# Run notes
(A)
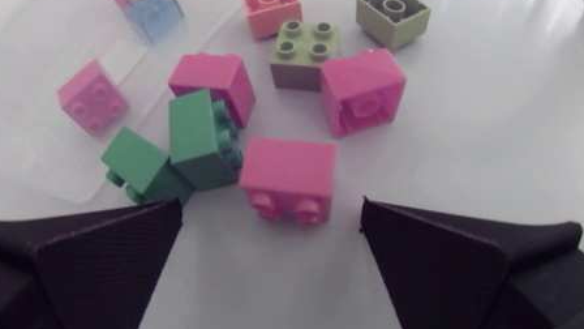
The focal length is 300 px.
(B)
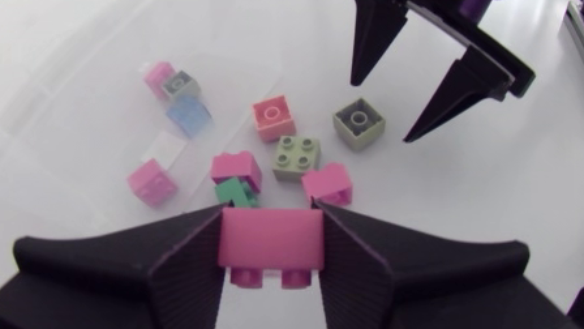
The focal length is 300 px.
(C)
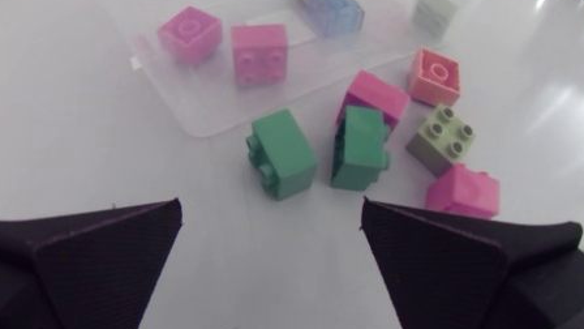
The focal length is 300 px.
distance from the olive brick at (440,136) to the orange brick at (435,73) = 1.9 in
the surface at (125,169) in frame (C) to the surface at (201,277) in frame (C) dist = 3.0 in
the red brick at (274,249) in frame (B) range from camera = 3.6 in
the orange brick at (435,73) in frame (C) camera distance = 6.7 in
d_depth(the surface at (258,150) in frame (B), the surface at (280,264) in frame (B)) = 6.7 in
